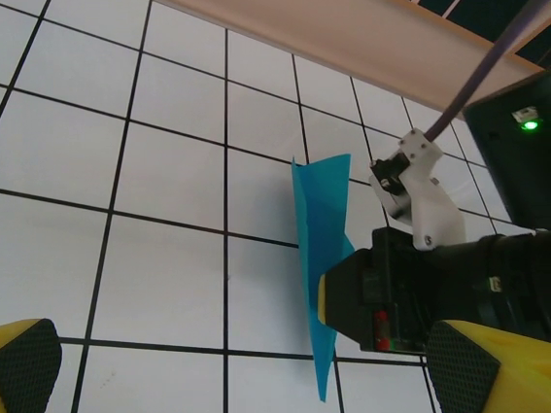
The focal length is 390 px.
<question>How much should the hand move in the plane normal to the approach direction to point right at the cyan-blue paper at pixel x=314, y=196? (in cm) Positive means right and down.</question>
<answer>6.1, 7.0</answer>
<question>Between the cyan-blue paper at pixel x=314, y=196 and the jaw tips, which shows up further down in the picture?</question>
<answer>the jaw tips</answer>
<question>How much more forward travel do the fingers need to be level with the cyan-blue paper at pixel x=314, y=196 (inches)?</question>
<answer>8.7</answer>
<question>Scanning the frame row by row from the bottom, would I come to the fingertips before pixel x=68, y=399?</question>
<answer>no</answer>
